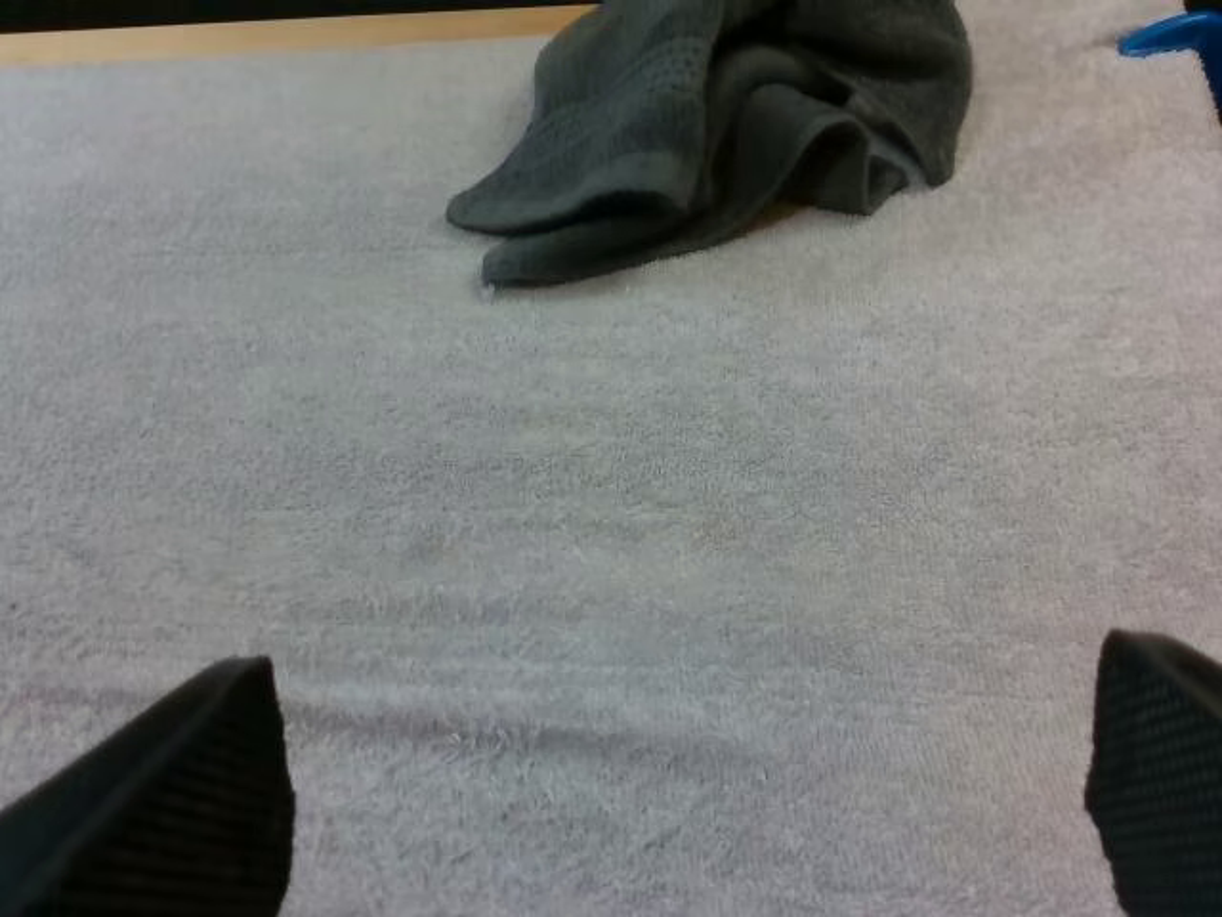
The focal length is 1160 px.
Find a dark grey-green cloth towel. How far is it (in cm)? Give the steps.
Location: (684, 115)
Opposite edges: (507, 159), (969, 54)
Size in pixels = √((969 - 507)² + (159 - 54)²) = 474 px
Real size ≈ 22.0 cm
Depth = focal length · real size / size in pixels = 1160 · 22.0 / 474 = 53.8 cm
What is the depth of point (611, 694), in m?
0.379
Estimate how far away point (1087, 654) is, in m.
0.367
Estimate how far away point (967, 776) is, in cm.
34.5
